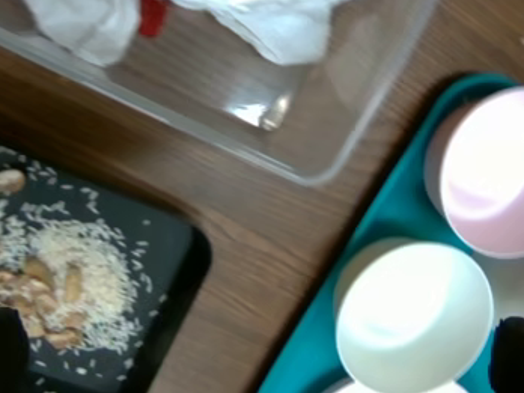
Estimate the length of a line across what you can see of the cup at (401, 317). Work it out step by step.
Physical span ≈ 11.5 cm
Endpoints: (338, 317), (493, 317)
Span in the image = 493 − 338 = 155 px
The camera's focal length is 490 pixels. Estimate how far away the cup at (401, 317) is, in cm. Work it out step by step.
Distance from the camera = focal length × physical span / span in the image = 490 × 11.5 / 155 = 36.4 cm
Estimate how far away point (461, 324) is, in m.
0.368
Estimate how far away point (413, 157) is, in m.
0.370
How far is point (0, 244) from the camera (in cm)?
32.3
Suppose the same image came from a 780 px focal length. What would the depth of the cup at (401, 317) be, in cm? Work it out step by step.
Distance from the camera = focal length × physical span / span in the image = 780 × 11.5 / 155 = 57.9 cm
